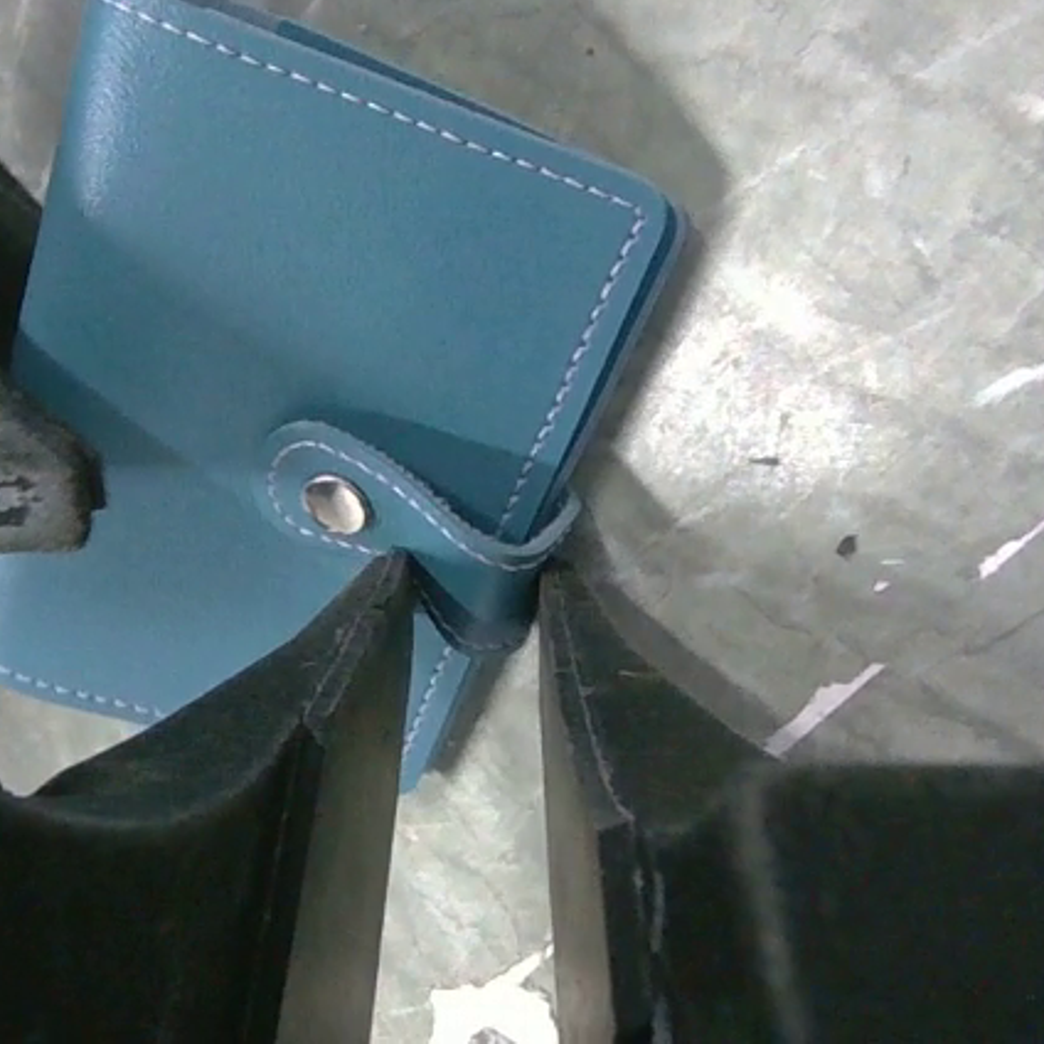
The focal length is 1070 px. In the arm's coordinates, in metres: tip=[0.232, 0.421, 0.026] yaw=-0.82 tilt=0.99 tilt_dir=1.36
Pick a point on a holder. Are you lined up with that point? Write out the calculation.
Holder: pixel (313, 306)
Where the gripper would land, going straight down: (473, 582)
Gap right in the image ≈ -0.011 m
Gap up in the image ≈ 0.039 m
Image right, in the arm's axes = (cos(yaw), sin(yaw)) = (cos(-0.82), sin(-0.82)) = (0.682, -0.731)
Image up, in the arm's axes = (-sin(yaw), cos(yaw)) = (0.731, 0.682)
Move = gap right × image right + gap up × image up = -0.011 × (0.682, -0.731) + 0.039 × (0.731, 0.682) = (0.021, 0.035) m
Goal = tip + move = (0.232, 0.421) + (0.021, 0.035) = (0.253, 0.456) m
Length of the move = √(0.021² + 0.035²) = 0.041 m
Lined up (within 0.02 m)? 0.041 ≥ 0.02, so no
